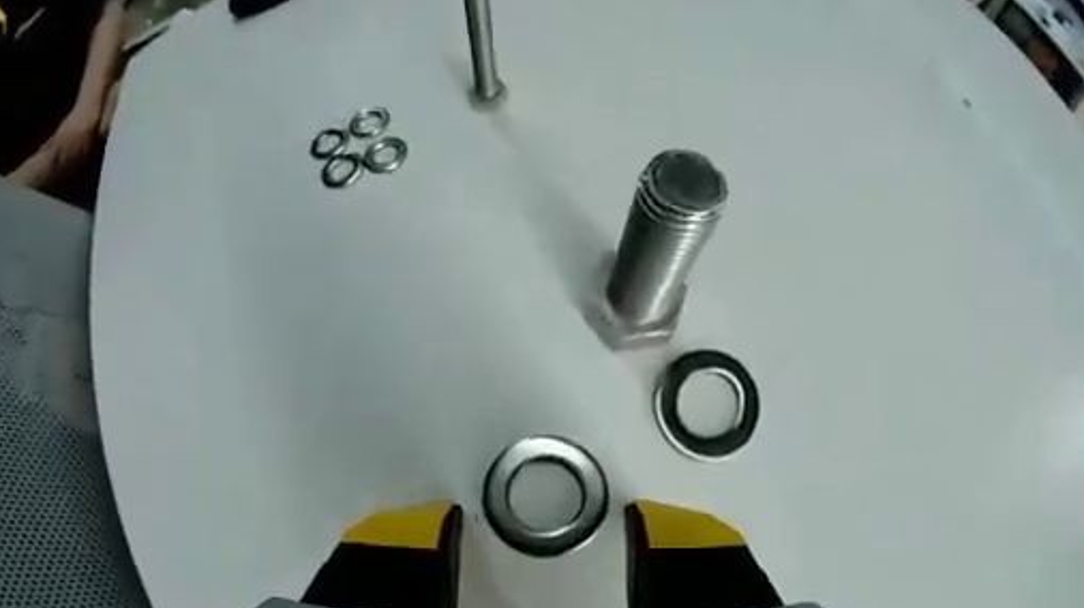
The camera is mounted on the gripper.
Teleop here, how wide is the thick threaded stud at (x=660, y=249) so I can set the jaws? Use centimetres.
1.9 cm
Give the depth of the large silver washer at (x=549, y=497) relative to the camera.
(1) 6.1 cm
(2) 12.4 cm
2
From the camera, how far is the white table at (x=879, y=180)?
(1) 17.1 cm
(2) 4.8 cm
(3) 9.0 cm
1
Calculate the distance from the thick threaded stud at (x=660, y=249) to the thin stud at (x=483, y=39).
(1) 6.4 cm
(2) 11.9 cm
2
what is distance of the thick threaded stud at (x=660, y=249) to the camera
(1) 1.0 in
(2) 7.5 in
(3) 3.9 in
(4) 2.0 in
3
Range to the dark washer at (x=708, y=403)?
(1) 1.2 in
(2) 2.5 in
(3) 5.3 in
3
